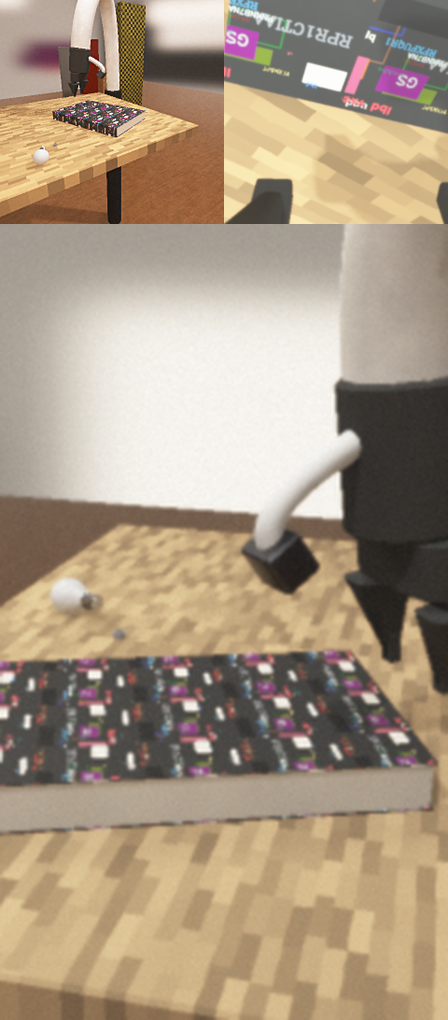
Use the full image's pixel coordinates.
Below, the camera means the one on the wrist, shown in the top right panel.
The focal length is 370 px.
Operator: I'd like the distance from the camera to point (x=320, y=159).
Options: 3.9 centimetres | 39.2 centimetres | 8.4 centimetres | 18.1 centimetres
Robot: 18.1 centimetres
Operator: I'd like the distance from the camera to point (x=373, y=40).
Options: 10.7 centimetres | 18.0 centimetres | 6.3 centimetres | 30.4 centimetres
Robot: 10.7 centimetres
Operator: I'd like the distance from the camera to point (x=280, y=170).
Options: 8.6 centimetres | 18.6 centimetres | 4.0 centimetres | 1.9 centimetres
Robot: 18.6 centimetres
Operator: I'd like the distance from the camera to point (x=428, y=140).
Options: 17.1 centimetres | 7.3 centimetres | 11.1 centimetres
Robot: 17.1 centimetres
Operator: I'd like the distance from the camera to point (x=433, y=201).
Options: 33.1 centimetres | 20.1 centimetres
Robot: 20.1 centimetres
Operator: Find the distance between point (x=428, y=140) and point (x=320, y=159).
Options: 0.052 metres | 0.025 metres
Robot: 0.052 metres
